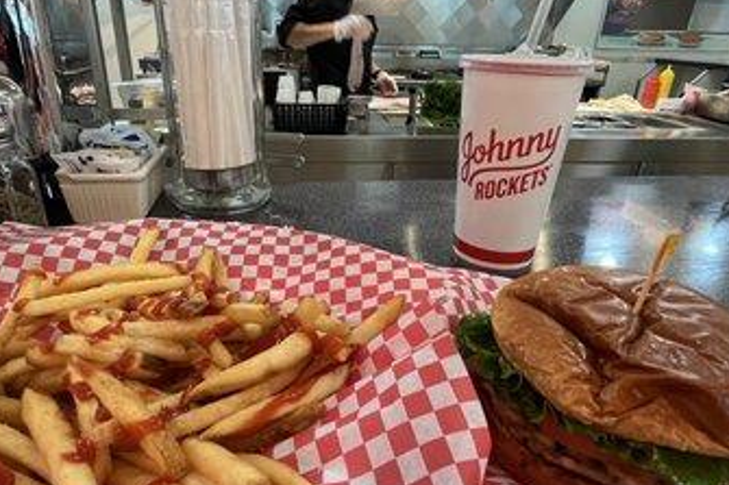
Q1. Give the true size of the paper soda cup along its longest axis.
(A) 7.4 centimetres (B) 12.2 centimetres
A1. (B) 12.2 centimetres

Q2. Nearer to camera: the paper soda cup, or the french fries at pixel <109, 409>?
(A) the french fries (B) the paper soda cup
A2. (A) the french fries

